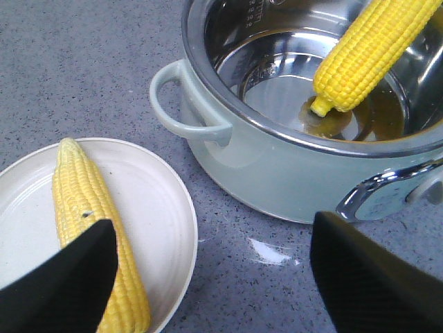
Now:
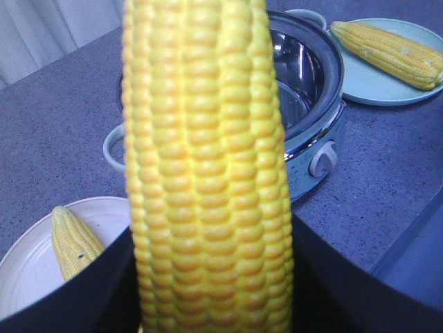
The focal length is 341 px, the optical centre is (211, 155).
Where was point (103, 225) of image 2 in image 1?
[117, 175]
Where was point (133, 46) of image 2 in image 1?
out of view
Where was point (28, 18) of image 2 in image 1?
out of view
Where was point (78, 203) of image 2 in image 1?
[93, 140]
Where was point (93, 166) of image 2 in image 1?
[118, 98]
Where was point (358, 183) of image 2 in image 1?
[437, 216]
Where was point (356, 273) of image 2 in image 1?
on the gripper
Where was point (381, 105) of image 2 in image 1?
out of view
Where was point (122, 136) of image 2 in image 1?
[173, 77]
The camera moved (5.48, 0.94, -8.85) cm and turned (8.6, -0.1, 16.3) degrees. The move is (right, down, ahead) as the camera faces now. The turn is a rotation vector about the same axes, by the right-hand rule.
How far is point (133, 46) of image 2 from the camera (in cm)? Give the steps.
In image 1: out of view, so can't triangulate
Depth: about 9.1 cm
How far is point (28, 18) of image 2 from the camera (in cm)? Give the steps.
In image 1: out of view, so can't triangulate
Depth: about 59.2 cm
